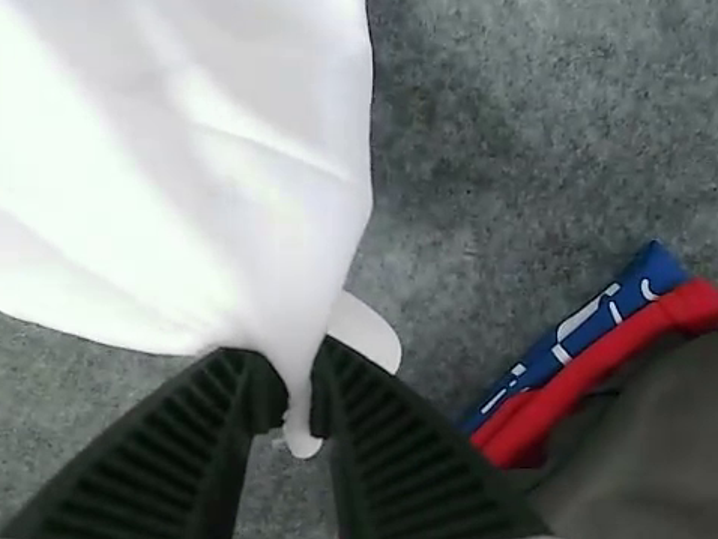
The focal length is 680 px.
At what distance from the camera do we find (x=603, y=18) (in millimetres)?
239

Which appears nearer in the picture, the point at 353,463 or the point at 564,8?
the point at 353,463

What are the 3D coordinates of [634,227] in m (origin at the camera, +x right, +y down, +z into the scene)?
(0.105, -0.016, 0.267)

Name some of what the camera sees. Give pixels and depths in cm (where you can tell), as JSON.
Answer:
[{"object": "white shirt", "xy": [146, 99]}, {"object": "red shirt", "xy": [598, 365], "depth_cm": 25.1}, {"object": "blue shirt", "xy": [583, 326], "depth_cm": 26.3}, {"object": "dark olive shirt", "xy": [703, 461], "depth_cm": 22.9}]

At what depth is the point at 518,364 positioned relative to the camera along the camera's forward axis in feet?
0.890

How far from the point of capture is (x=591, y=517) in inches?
8.87

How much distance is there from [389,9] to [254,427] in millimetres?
158

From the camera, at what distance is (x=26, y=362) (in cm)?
23.8

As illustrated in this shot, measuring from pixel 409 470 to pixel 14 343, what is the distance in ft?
0.621

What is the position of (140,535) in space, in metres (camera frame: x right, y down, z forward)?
(-0.026, 0.032, 0.082)

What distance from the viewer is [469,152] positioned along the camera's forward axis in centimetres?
24.5

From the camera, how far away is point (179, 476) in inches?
3.63

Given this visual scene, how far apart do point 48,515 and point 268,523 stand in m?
0.211

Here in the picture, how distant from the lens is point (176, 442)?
9.8cm

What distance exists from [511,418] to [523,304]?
0.045m

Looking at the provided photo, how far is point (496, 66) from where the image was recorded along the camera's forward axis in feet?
0.778

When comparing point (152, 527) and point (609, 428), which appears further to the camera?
point (609, 428)
